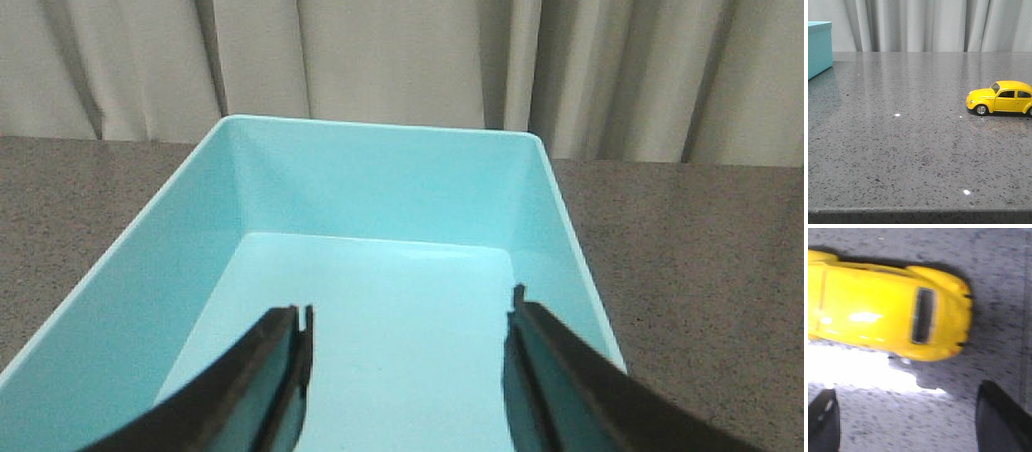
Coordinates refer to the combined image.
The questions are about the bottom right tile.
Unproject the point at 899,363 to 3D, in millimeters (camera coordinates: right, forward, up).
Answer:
(-12, 217, -13)

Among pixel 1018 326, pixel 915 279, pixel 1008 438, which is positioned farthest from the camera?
pixel 1018 326

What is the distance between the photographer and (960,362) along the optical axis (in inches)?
8.32

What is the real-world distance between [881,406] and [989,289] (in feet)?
0.288

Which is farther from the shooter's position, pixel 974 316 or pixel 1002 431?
pixel 974 316

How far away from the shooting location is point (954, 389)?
0.698 ft

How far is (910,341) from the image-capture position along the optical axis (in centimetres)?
18.2

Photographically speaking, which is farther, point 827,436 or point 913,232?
point 913,232

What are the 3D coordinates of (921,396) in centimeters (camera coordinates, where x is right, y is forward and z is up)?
(0.1, 21.6, -3.1)

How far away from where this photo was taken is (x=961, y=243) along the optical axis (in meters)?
0.205

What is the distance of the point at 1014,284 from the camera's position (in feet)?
0.665

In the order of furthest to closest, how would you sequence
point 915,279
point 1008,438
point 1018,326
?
point 1018,326, point 915,279, point 1008,438

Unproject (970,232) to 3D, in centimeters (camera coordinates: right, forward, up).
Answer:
(2.7, 20.4, 5.7)

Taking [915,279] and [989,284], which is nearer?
[915,279]

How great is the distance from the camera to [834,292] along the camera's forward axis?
0.598ft

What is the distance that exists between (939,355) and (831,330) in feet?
0.180

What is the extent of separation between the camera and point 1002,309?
0.673 feet

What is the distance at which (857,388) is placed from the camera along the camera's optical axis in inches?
8.69

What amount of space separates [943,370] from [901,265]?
2.45 inches

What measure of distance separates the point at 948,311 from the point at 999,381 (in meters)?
0.051

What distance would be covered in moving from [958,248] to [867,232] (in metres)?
0.052

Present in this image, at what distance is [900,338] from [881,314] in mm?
14

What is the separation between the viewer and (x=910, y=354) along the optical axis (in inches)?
7.41
